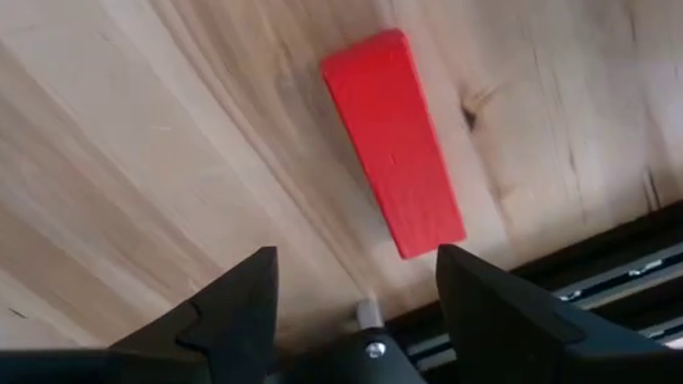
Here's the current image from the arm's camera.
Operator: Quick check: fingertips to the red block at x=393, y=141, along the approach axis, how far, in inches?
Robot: Along the tool axis, the red block at x=393, y=141 sits beyond the tool tip by 2.0 in.
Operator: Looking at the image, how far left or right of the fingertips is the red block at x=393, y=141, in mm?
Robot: Taken left-right from the claw, the red block at x=393, y=141 is located 15 mm to the right.
